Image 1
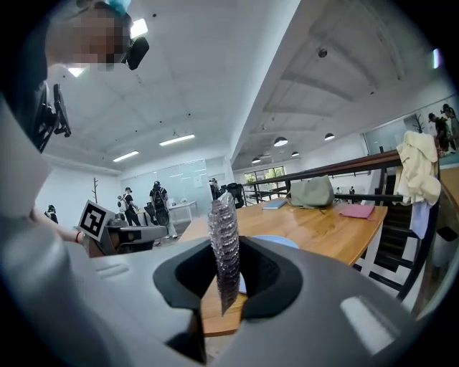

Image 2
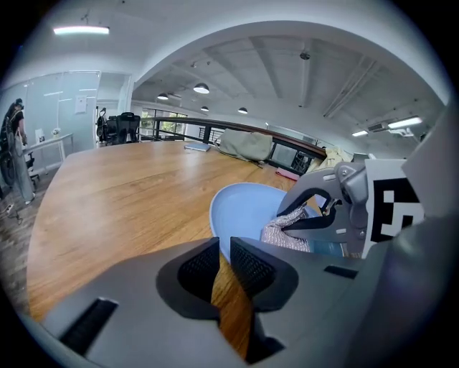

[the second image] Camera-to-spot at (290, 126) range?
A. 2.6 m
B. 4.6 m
B. 4.6 m
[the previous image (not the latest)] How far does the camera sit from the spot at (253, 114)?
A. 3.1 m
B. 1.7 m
B. 1.7 m
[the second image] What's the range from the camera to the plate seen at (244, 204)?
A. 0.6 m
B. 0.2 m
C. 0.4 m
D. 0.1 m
B. 0.2 m
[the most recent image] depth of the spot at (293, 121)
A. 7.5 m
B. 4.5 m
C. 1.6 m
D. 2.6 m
B. 4.5 m
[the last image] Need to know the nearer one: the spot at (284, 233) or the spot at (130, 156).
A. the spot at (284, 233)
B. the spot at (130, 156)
A. the spot at (284, 233)
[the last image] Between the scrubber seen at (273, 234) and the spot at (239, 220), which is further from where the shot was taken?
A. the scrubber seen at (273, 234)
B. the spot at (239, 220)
B. the spot at (239, 220)
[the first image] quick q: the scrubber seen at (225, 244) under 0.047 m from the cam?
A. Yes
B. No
B. No
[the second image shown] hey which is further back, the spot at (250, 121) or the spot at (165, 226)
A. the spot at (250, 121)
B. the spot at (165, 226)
A. the spot at (250, 121)
